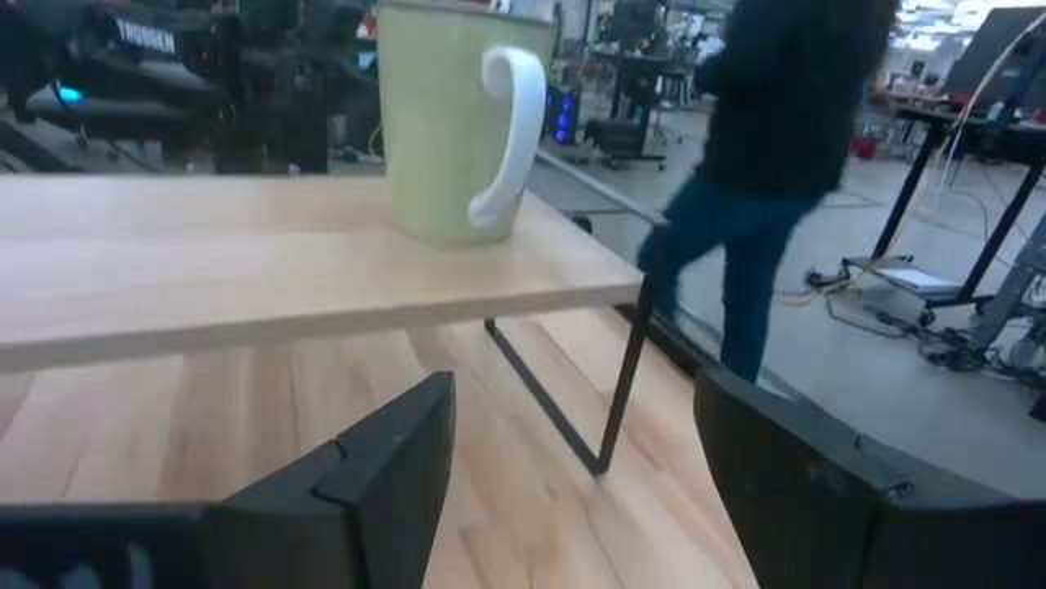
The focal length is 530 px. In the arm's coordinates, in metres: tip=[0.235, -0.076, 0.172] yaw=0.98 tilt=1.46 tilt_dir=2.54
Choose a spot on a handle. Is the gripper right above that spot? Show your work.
Handle: pixel (514, 71)
Going straight down, the gripper lands: below the picture
Gap right in the picture ≈ -0.024 m
Gap up in the picture ≈ 0.163 m
Picture right, in the arm's axes = (cos(yaw), sin(yaw)) = (cos(0.98), sin(0.98)) = (0.557, 0.830)
Picture up, in the arm's axes = (-sin(yaw), cos(yaw)) = (-0.830, 0.557)
Move = gap right × picture right + gap up × picture up = -0.024 × (0.557, 0.830) + 0.163 × (-0.830, 0.557) = (-0.149, 0.071) m
Target = tip + move = (0.235, -0.076) + (-0.149, 0.071) = (0.086, -0.005) m
Distance to move = √((-0.149)² + 0.071²) = 0.165 m
Lined up (within 0.02 m)? 0.165 ≥ 0.02, so no
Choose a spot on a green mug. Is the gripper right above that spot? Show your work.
Green mug: pixel (463, 54)
Going straight down, the gripper lands: below the picture
Gap right in the picture ≈ -0.048 m
Gap up in the picture ≈ 0.182 m
Picture right, in the arm's axes = (cos(yaw), sin(yaw)) = (cos(0.98), sin(0.98)) = (0.557, 0.830)
Picture up, in the arm's axes = (-sin(yaw), cos(yaw)) = (-0.830, 0.557)
Move = gap right × picture right + gap up × picture up = -0.048 × (0.557, 0.830) + 0.182 × (-0.830, 0.557) = (-0.178, 0.062) m
Target = tip + move = (0.235, -0.076) + (-0.178, 0.062) = (0.057, -0.014) m
Distance to move = √((-0.178)² + 0.062²) = 0.188 m
Lined up (within 0.02 m)? 0.188 ≥ 0.02, so no
